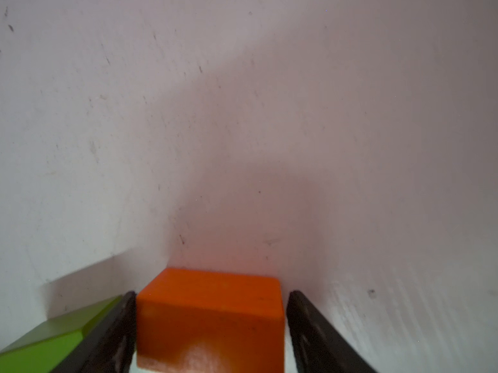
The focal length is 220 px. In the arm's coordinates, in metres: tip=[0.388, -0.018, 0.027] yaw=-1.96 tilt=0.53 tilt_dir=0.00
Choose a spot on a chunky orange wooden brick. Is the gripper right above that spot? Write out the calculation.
Chunky orange wooden brick: pixel (207, 308)
Spot straight below the gripper: (218, 303)
Error right in the image ≈ -0.001 m
Error up in the image ≈ 0.005 m (measured parallel to the ground, though from here the point appears below the landing spot)
Image right, in the arm's axes = (cos(yaw), sin(yaw)) = (cos(-1.96), sin(-1.96)) = (-0.379, -0.925)
Image up, in the arm's axes = (-sin(yaw), cos(yaw)) = (0.925, -0.379)
Move = error right · image right + error up · image up = -0.001 · (-0.379, -0.925) + 0.005 · (0.925, -0.379) = (0.005, -0.001) m
Goal = tip + move = (0.388, -0.018) + (0.005, -0.001) = (0.393, -0.019) m
Length of the move = √(0.005² + (-0.001)²) = 0.005 m
Lined up (within 0.02 m)? 0.005 < 0.02, so yes
